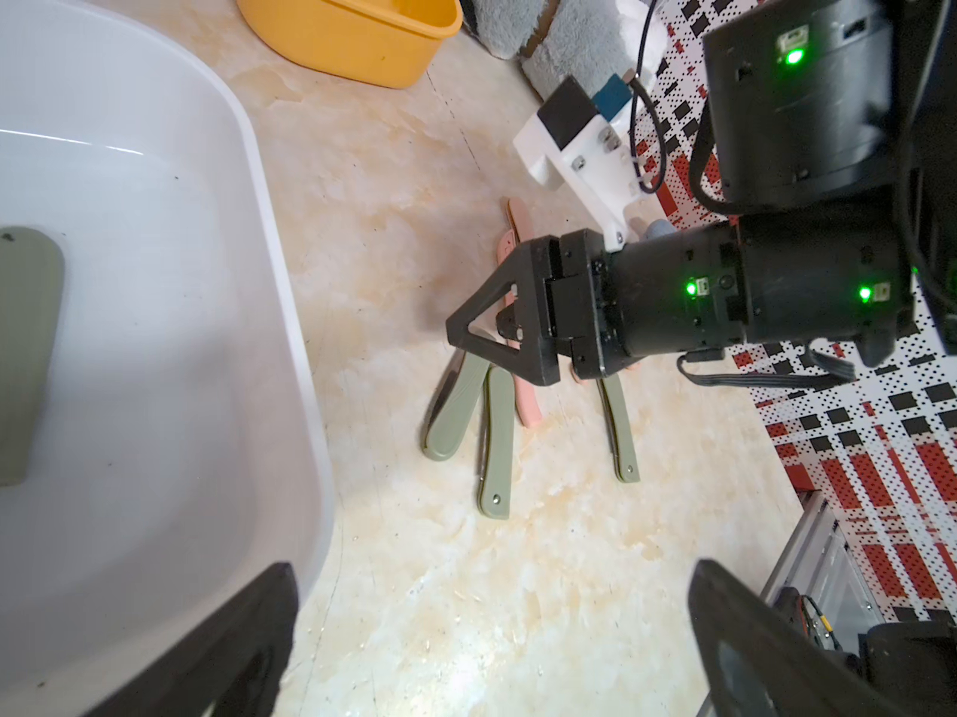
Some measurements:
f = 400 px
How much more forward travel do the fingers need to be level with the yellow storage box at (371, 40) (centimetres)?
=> 29.3 cm
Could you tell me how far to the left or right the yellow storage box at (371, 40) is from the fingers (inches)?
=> left: 3.3 in
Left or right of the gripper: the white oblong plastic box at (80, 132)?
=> left
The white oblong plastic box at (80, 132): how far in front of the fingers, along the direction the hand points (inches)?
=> 6.3 in
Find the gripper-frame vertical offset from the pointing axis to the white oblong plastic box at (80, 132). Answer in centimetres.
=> up: 9.0 cm
